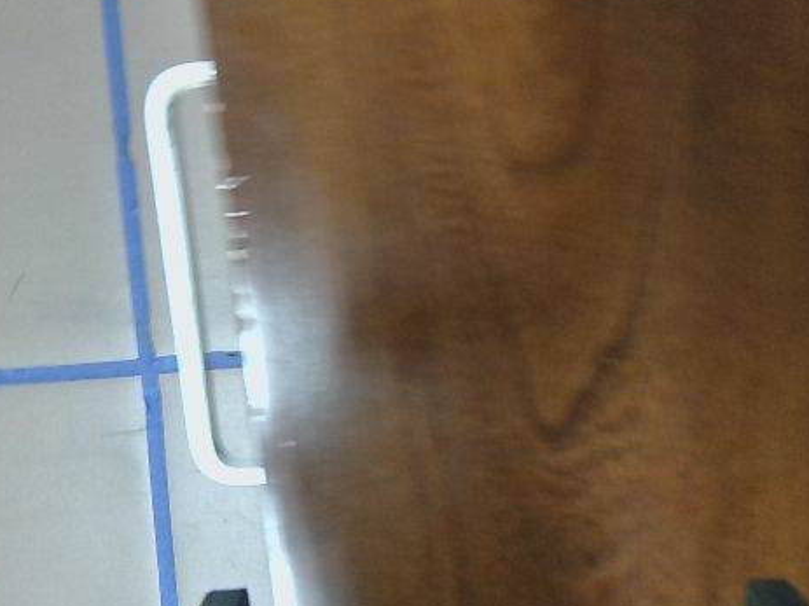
### In the tool frame, where vertically is the small white handle seen at (173, 243) compared with the gripper's line of pointing?
6.4 centimetres up.

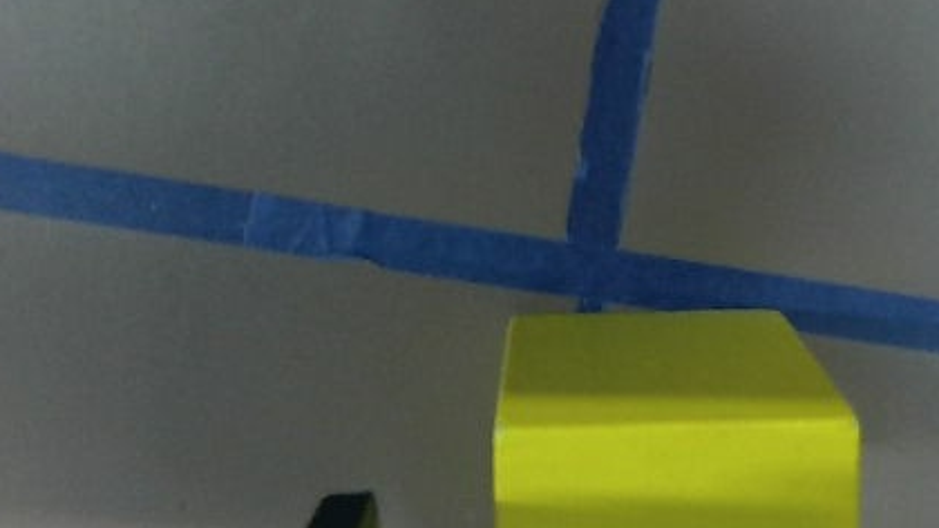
### In the tool frame, where vertically is the yellow block seen at (678, 448) compared with the gripper's line of pointing?
1.9 centimetres up.

